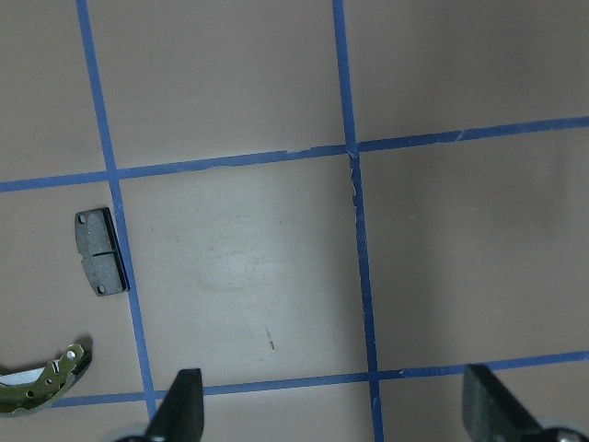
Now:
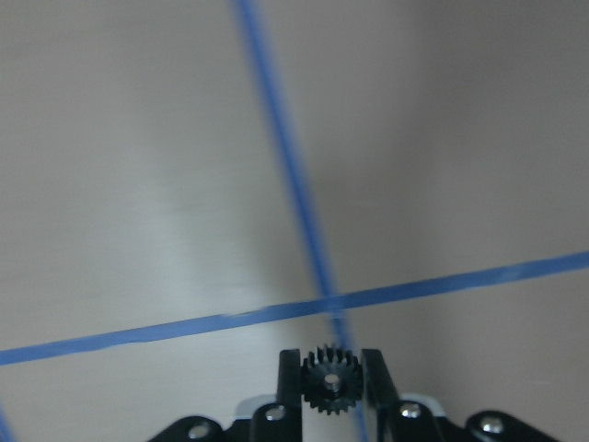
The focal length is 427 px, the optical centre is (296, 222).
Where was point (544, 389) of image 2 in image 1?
[524, 221]
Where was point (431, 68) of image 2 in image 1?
[474, 15]
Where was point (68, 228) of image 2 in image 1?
[253, 86]
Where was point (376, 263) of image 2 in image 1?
[432, 127]
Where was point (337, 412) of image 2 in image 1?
on the gripper
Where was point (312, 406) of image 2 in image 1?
on the gripper
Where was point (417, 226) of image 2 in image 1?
[458, 106]
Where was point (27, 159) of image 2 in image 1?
[238, 41]
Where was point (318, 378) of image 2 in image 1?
on the gripper
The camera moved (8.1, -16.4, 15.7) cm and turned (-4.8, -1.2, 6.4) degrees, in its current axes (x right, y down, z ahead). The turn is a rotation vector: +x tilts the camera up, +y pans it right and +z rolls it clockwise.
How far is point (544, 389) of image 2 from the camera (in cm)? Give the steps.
Same point in image 1: (524, 221)
Lens distortion: small
Corrected for the turn = (524, 221) rotated by (4.8, 1.2, -6.4) degrees = (534, 159)
Parallax in y = 159 - 389 = -230 px
Pixels from centre = 159 - 222 = -63 px
Depth = (focal length * move down - pixels from centre * move ahead) / parallax = (427 * (-16.4) - (-63) * 15.7) / (-230) = (-7002.8 - (-989.1)) / (-230) = -6013.7 / (-230) = 26.1 cm
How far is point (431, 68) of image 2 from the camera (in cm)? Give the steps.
Same point in image 1: (474, 15)
Lens distortion: small
Corrected for the turn = (474, 15) rotated by (4.8, 1.2, -6.4) degrees = (466, -54)
Parallax in y = -54 - 68 = -122 px
Pixels from centre = -54 - 222 = -276 px
Depth = (focal length * move down - pixels from centre * move ahead) / parallax = (427 * (-16.4) - (-276) * 15.7) / (-122) = (-7002.8 - (-4333.2)) / (-122) = -2669.6 / (-122) = 21.9 cm
